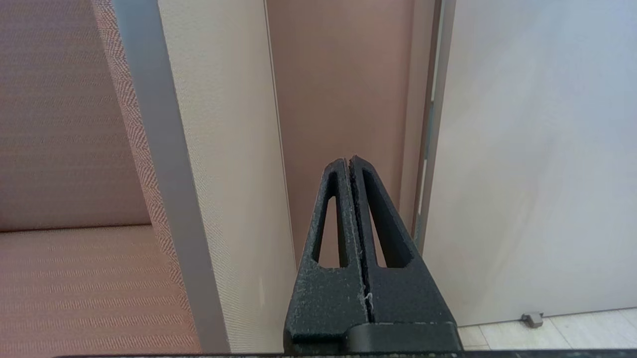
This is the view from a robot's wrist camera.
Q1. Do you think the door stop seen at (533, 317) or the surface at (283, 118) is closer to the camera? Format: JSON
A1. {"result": "surface at (283, 118)"}

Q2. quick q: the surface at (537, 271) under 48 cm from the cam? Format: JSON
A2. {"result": false}

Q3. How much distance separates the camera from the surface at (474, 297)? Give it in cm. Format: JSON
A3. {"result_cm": 80.9}

